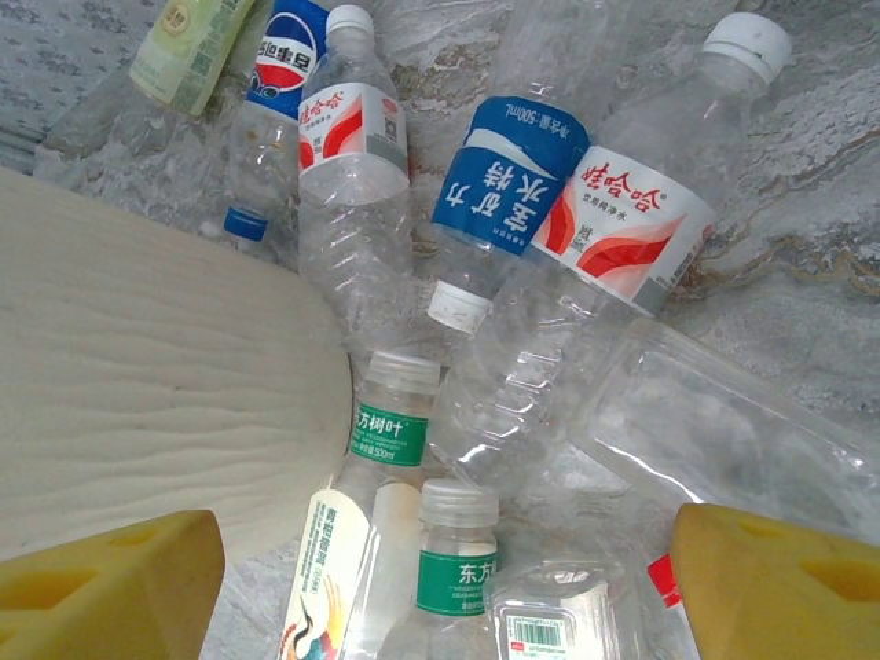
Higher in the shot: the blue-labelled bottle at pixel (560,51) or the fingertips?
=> The blue-labelled bottle at pixel (560,51) is higher in the shot.
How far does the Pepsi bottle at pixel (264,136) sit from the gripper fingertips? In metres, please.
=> The gap is 0.363 metres.
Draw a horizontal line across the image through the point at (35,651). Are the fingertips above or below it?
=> In the image, the fingertips are above the point at (35,651).
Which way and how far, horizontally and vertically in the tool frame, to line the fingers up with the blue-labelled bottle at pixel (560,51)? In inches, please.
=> In gripper coordinates, pointing the fingers straight at the blue-labelled bottle at pixel (560,51) calls for a shift of 2.6 inches right and 3.4 inches up.
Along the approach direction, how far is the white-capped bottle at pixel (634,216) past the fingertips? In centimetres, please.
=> Approx. 13.8 centimetres.
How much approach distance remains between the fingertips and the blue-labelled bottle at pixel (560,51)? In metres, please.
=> 0.272 metres forward.
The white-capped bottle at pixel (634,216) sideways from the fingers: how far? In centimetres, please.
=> Around 7.5 centimetres right.
